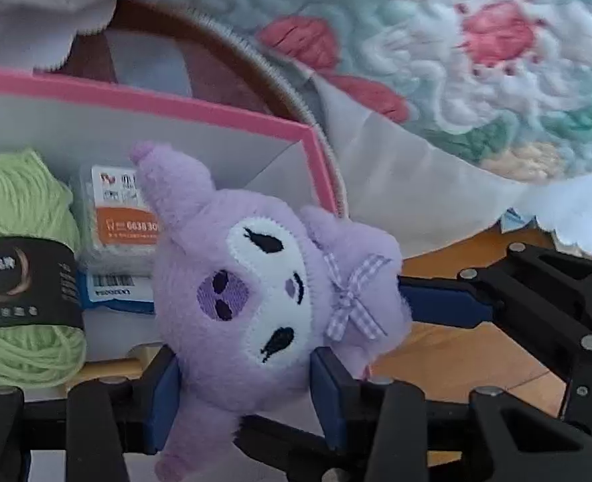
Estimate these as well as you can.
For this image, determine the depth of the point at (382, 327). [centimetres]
Around 17.2 cm.
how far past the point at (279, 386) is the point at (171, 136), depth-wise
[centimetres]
Around 11.3 cm.
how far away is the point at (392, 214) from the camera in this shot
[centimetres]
Around 37.0 cm.
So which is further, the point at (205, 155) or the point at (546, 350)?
The point at (205, 155).
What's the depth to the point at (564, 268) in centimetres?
Around 17.5 cm.
